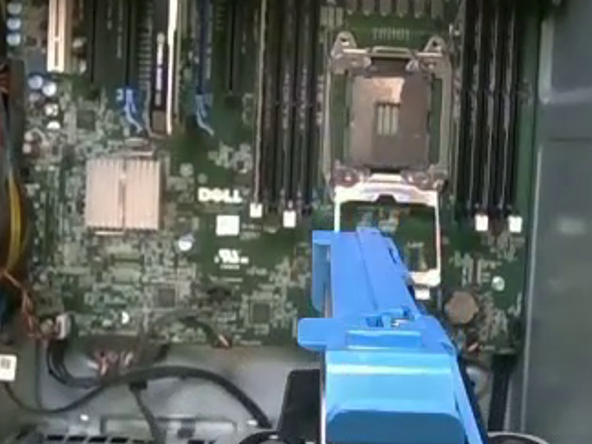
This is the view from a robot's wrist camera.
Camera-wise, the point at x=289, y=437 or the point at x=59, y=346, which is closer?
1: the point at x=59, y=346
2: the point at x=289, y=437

2

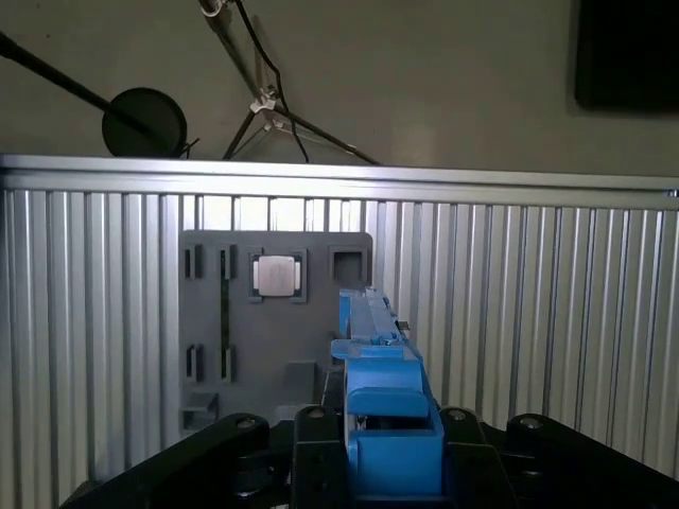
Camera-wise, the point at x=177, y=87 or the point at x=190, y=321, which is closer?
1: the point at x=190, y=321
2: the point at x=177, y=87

1

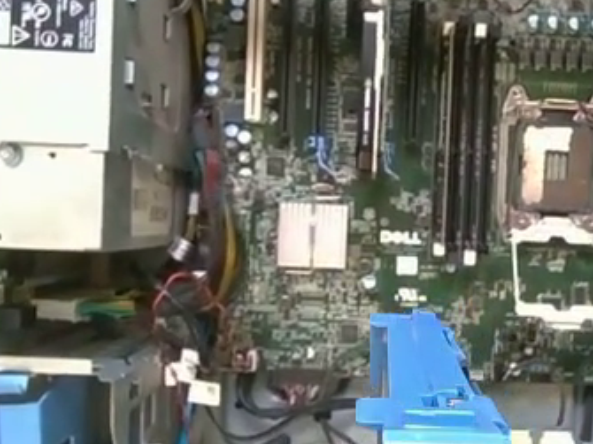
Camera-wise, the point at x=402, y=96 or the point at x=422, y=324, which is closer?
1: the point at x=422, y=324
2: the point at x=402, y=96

1

